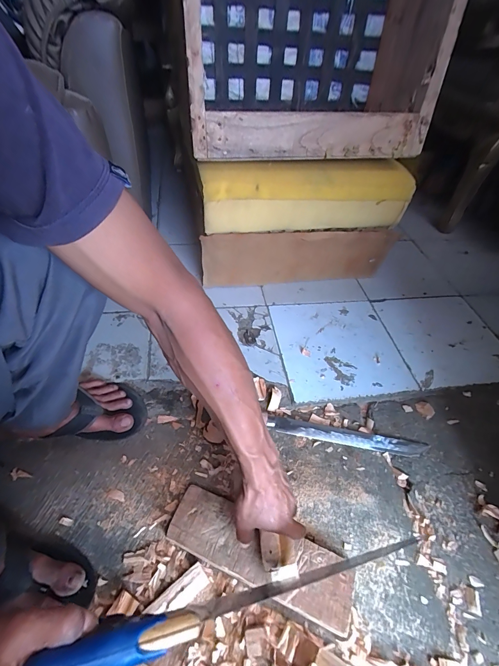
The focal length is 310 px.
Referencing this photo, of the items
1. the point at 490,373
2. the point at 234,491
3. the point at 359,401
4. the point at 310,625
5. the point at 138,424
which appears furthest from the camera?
the point at 490,373

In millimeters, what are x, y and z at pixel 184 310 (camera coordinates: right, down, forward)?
(-62, -21, 297)

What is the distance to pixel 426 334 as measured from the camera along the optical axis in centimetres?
79.9

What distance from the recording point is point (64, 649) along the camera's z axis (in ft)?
0.787

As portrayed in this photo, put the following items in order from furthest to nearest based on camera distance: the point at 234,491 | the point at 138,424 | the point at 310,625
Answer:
1. the point at 138,424
2. the point at 234,491
3. the point at 310,625

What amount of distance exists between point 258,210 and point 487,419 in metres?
0.670

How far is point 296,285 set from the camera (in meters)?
0.872

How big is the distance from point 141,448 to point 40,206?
469 millimetres

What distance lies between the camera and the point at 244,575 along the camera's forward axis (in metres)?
0.430

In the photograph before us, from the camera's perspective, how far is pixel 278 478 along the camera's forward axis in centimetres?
41.0

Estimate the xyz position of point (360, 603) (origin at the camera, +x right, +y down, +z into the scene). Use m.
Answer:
(0.158, 0.383, 0.440)

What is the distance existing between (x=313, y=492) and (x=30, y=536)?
0.442 meters

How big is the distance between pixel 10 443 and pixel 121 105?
628 millimetres

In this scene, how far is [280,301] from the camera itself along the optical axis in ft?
2.702

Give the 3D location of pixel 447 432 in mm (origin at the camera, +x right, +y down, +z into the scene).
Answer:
(406, 205, 636)

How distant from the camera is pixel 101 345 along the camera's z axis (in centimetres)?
68.7

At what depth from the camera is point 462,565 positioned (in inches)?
18.93

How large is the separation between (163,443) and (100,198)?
1.517 ft

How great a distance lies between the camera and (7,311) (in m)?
0.261

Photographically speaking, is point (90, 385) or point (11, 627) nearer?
point (11, 627)

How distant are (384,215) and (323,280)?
0.222 metres

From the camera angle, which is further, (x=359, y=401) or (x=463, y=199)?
(x=463, y=199)

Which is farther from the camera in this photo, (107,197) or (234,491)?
(234,491)
